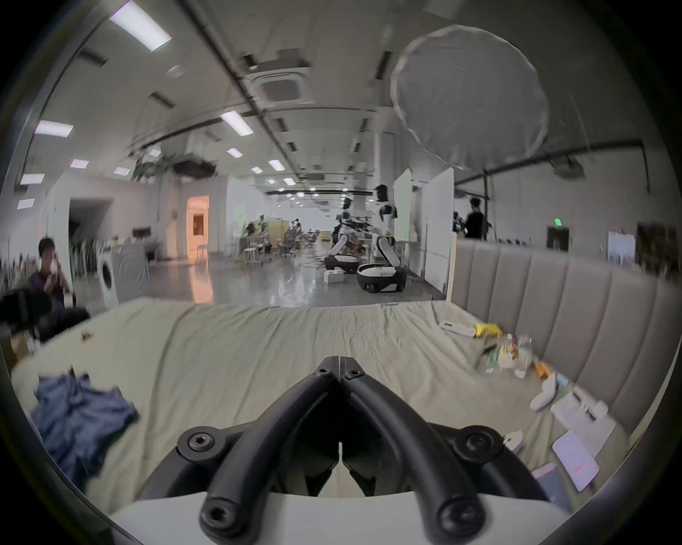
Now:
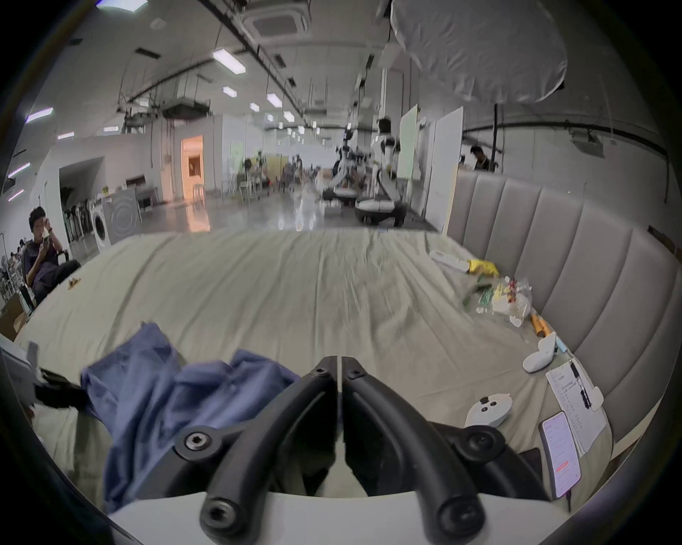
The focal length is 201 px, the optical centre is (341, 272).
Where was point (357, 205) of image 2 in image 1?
[359, 272]
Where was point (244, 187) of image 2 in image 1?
[247, 251]
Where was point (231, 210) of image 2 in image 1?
[233, 274]
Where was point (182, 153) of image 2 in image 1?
[188, 211]
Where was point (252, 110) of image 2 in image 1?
[254, 173]
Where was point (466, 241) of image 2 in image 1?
[469, 306]
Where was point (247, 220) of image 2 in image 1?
[249, 286]
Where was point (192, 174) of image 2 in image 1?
[196, 232]
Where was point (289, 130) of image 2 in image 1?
[289, 194]
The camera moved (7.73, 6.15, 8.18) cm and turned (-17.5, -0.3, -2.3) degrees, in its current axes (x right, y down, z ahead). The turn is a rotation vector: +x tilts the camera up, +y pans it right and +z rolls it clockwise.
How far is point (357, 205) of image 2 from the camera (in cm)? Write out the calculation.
Same point in image 1: (359, 272)
Lens distortion: small
With the camera's turn undone = (359, 272) rotated by (17.5, 0.3, 2.3) degrees = (362, 209)
Disparity in x = 362 - 357 = 5 px, too small to triangulate
Estimated depth ≈ 275.1 cm
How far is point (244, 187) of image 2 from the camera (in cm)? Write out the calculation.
Same point in image 1: (247, 251)
Lens distortion: too large to triangulate
Estimated depth ≈ 483.3 cm
